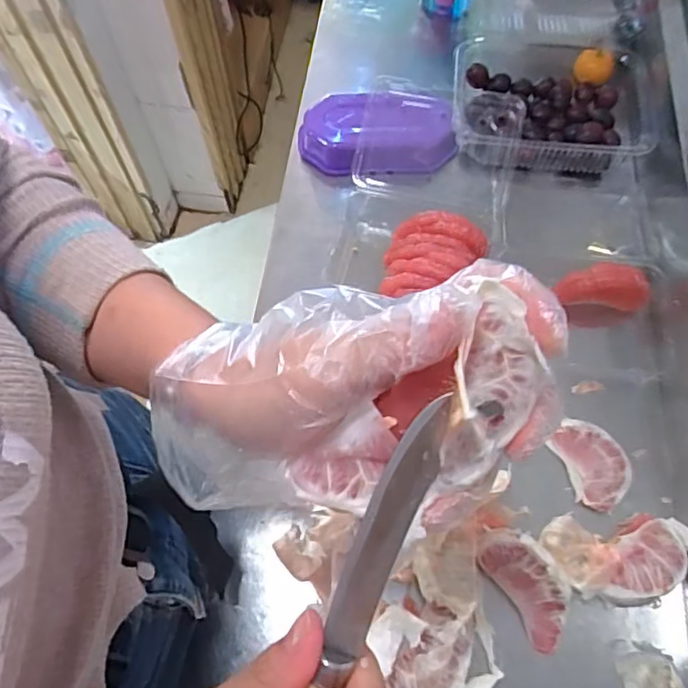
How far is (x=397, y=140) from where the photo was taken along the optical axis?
682mm

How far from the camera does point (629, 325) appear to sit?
632mm

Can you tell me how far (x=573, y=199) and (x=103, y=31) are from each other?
38.14 inches

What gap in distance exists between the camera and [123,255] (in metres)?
0.289

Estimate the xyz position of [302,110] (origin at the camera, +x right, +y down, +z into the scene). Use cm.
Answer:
(-5.1, -28.9, 71.7)

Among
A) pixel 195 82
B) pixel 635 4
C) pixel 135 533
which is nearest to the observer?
pixel 135 533

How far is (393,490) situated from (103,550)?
16.5 centimetres

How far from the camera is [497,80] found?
0.726 m

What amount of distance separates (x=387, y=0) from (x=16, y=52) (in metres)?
0.748

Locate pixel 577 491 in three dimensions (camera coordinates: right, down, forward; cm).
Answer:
(21.4, 13.6, 53.3)

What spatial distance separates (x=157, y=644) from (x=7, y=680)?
0.584 ft

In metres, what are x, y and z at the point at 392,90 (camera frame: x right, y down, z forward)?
(0.056, -0.288, 0.657)

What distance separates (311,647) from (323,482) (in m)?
0.058

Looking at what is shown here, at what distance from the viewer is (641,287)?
0.584 m

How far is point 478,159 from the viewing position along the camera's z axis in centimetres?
67.9

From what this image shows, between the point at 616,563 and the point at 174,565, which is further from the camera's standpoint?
the point at 616,563

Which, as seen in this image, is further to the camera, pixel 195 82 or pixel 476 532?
pixel 195 82

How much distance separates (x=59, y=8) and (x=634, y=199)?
0.984 meters

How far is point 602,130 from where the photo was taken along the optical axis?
27.16 inches

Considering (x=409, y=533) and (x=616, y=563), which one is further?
(x=616, y=563)

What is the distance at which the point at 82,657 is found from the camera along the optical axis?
264mm

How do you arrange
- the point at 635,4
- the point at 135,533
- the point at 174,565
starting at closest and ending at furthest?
the point at 135,533
the point at 174,565
the point at 635,4

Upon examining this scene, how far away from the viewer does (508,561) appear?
489mm
